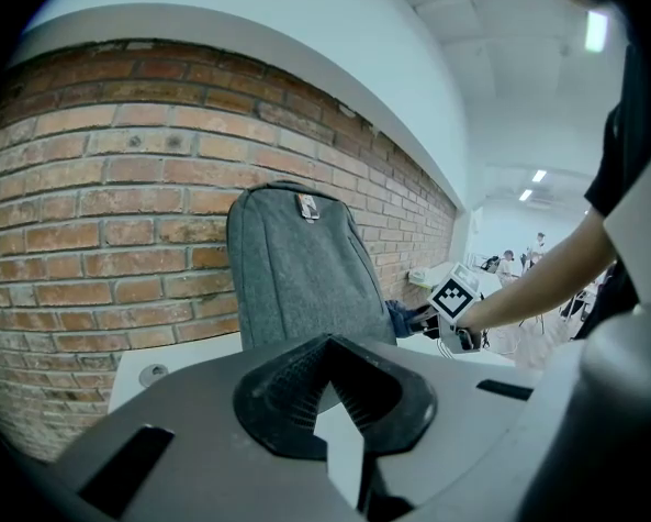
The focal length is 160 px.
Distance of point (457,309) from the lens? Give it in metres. 0.230 m
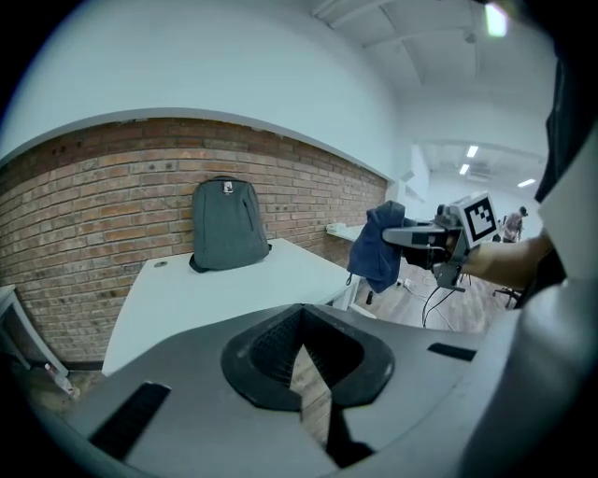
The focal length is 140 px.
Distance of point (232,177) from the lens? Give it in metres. 0.645 m
